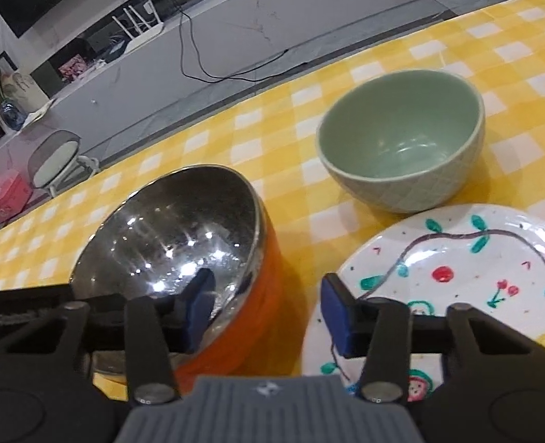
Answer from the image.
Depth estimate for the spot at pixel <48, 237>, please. 16.2 inches
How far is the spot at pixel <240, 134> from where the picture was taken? 13.9 inches
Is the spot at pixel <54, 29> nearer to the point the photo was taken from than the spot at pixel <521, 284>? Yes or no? No
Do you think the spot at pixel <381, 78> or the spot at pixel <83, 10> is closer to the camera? The spot at pixel <381, 78>
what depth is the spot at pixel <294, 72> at 50.6 inches
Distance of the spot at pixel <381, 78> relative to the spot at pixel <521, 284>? 5.7 inches
